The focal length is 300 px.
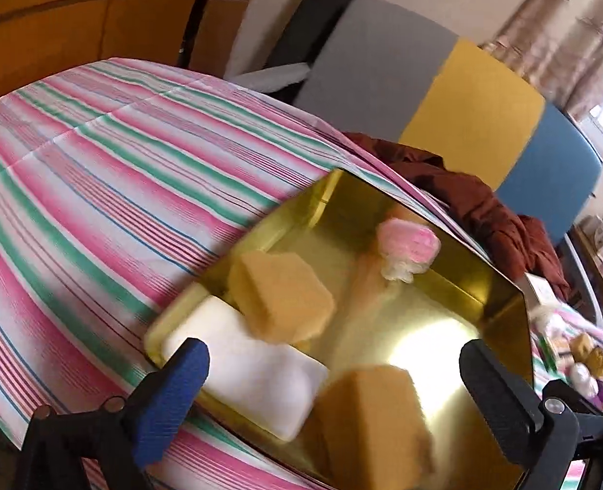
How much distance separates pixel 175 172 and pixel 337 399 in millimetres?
281

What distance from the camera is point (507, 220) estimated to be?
1.312ft

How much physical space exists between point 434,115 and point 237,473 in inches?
39.03

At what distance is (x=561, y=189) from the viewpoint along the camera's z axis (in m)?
0.764

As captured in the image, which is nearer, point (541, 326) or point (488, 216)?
point (541, 326)

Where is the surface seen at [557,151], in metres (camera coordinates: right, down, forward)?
(0.875, -0.337, 0.723)

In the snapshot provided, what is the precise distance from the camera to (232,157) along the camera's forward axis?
0.365 meters

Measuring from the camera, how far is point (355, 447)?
13.2cm

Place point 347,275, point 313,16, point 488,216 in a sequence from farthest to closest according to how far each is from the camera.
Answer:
point 313,16
point 488,216
point 347,275

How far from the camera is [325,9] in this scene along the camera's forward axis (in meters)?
0.832

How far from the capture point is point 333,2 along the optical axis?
0.810m

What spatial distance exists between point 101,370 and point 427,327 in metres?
0.284

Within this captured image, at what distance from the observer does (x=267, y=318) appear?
0.560 ft

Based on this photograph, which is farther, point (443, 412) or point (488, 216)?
point (488, 216)

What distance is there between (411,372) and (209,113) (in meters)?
0.445

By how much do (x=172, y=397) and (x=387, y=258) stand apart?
24.6cm

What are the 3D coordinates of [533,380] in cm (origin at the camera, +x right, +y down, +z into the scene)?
(20.5, 12.3, 18.9)

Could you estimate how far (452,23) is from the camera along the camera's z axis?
31.93 inches

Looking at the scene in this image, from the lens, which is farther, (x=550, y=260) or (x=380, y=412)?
(x=550, y=260)

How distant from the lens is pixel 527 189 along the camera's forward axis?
2.651 ft

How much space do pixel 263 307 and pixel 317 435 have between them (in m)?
0.096

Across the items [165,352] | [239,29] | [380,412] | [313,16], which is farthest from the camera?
[239,29]

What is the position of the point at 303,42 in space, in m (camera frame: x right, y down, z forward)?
(-0.012, -0.733, 0.912)
